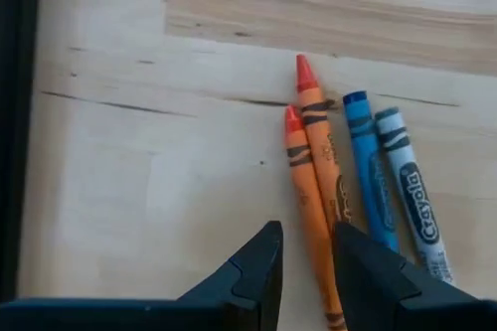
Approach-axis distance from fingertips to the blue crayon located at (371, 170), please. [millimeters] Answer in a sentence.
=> Looking down the gripper's axis, the fingertips are behind the blue crayon located at (371, 170) by 7 mm.
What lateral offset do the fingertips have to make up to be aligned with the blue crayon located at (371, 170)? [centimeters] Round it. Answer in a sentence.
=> For the fingers to line up with the blue crayon located at (371, 170), the hand should shift 2 cm right.
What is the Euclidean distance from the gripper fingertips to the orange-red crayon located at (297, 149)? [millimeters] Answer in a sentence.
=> Measured at the fingertips, my distance to the orange-red crayon located at (297, 149) is 30 mm.
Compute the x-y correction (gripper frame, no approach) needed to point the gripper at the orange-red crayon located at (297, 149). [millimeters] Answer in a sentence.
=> The in-plane displacement from the gripper axis to the orange-red crayon located at (297, 149) amounts to 5 mm left and 28 mm up.
